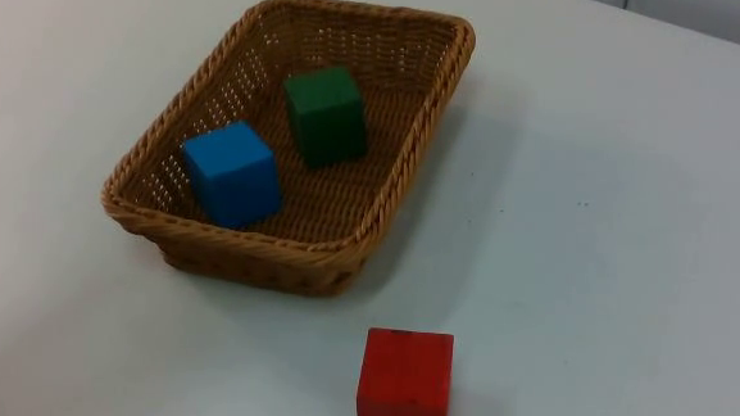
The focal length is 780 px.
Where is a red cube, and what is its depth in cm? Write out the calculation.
Location: (407, 388)
Edge pixels: (358, 386), (449, 394)
Span in the image = √((449 − 358)² + (394 − 386)²) = 91 px
Actual span ≈ 4.9 cm
Distance = focal length × actual span / span in the image = 780 × 4.9 / 91 = 42.0 cm
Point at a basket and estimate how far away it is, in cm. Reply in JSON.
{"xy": [252, 258], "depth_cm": 50.3}
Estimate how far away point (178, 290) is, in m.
0.55
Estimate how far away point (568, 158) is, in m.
0.61
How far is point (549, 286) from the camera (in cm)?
52.5
